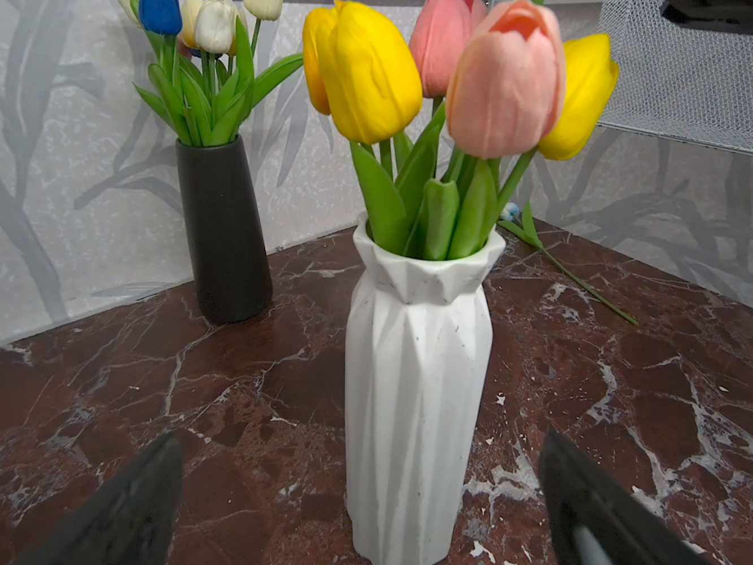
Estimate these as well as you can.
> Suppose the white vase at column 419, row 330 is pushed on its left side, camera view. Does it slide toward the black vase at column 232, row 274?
No.
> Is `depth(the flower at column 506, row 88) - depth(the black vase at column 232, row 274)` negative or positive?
Negative.
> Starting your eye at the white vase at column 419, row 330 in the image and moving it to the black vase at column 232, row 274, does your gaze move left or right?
Left.
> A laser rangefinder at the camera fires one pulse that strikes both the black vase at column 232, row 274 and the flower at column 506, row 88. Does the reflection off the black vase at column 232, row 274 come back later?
Yes.
